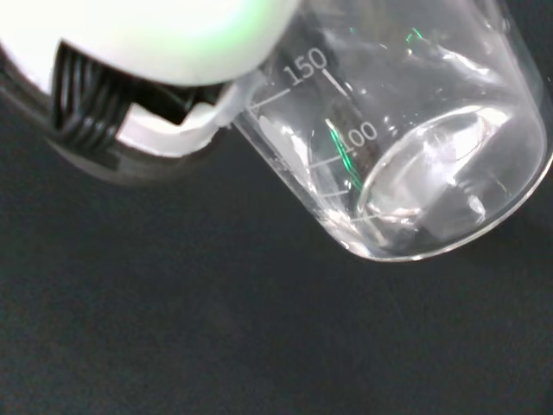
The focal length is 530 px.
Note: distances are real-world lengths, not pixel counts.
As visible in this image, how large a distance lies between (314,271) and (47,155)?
0.13m

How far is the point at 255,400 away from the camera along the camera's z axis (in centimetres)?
22.3

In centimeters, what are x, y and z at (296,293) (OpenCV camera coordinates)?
(0.8, 3.8, 23.6)

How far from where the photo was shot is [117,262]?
236 millimetres

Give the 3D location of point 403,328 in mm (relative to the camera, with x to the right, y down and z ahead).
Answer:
(55, 53, 235)

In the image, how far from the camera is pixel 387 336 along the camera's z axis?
234 mm

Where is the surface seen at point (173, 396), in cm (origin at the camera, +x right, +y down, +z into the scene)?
(-4.4, 7.9, 22.2)

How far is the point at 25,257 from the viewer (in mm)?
234

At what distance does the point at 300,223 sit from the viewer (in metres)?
0.24

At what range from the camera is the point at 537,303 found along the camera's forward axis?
0.24m

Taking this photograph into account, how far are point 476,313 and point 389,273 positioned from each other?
4.2cm

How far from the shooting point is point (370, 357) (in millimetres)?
231

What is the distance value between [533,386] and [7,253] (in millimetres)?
237

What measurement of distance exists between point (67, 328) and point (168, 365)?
46mm

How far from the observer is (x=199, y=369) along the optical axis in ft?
0.74

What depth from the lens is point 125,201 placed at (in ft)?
0.80

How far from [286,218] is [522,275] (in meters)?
0.11

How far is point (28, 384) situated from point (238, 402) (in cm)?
8.7
